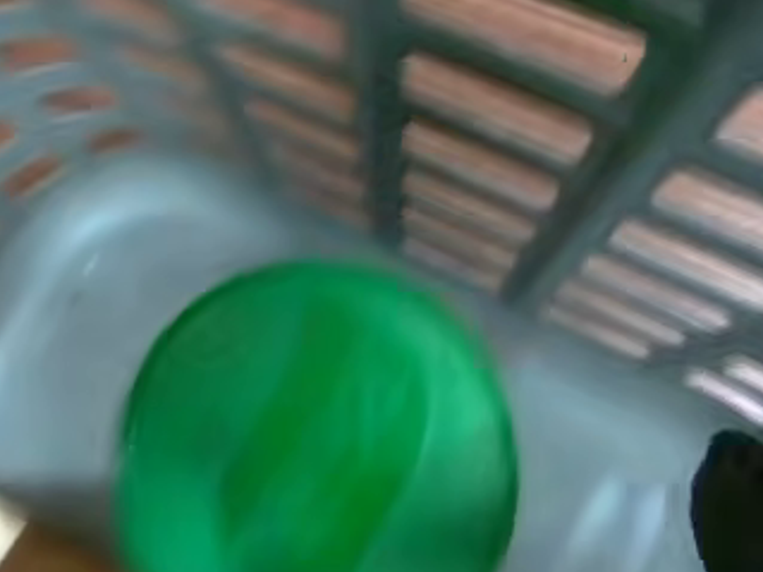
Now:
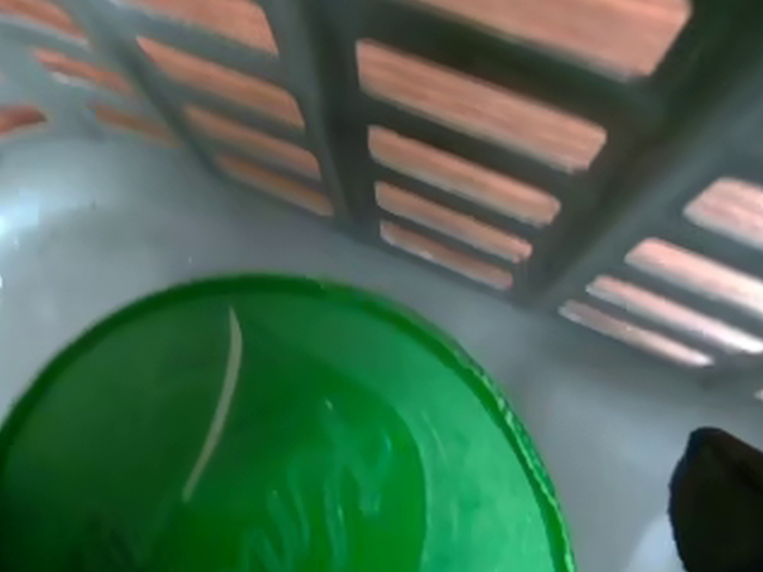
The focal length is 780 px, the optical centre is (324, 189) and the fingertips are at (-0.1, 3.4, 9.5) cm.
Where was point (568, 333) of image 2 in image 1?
[553, 334]
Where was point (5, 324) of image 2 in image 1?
[97, 300]
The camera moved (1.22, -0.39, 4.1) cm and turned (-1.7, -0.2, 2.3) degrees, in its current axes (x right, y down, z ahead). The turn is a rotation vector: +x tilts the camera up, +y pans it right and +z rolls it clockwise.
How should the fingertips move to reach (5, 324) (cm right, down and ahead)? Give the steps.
In image 1: (97, 300)
Lens distortion: small
Corrected for the turn = (97, 300) rotated by (1.7, 0.2, -2.3) degrees = (105, 285)
Disparity in x = 105 - 5 = 100 px
Pixels from centre = 105 - 324 = -219 px
Depth = (focal length · move right - pixels from centre · move ahead) / disparity = (780 · 1.22 - (-219) · 4.1) / 100 = (951.6 - (-897.9)) / 100 = 1849.5 / 100 = 18.5 cm
Right of the camera = (x - centre x) · depth / focal length = (5 - 324) · 18.5 / 780 = -7.6 cm
Down from the camera = (y - centre y) · depth / focal length = (324 - 189) · 18.5 / 780 = 3.2 cm
Offset = (right, down, depth) - fingertips = (-7.6, 3.2, 18.5) - (-0.1, 3.4, 9.5) = (-7.5, -0.2, 9.0) cm
Is that point where the fingertips would close? no
